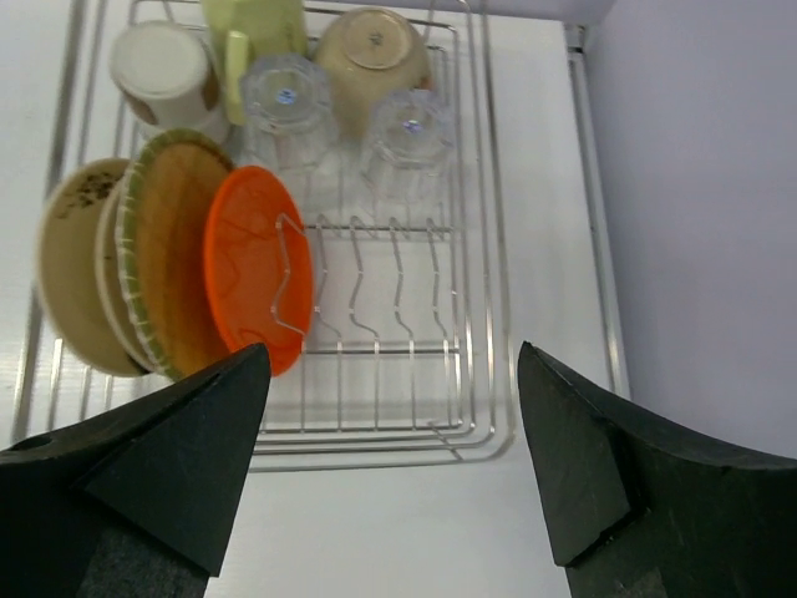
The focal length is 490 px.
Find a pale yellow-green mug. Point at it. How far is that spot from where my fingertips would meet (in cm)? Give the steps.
Where the fingertips would meet: at (391, 357), depth ~ 14.9 cm
Pale yellow-green mug: at (250, 30), depth ~ 35.7 cm
Forward = object depth - fingertip depth = 35.7 - 14.9 = 20.8 cm
Right of the fingertips ~ -11.1 cm
Down from the fingertips ~ -21.4 cm
Straight-line distance = sqrt(forward**2 + right**2 + down**2) = sqrt(20.8**2 + (-11.1)**2 + (-21.4)**2) = 31.8 cm
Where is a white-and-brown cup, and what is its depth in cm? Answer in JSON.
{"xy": [163, 69], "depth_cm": 34.2}
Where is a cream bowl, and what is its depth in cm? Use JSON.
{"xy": [371, 47], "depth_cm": 39.5}
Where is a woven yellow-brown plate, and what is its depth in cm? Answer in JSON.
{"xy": [168, 249], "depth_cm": 29.1}
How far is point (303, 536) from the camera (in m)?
0.39
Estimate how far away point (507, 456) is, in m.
0.43
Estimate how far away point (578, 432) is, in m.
0.10
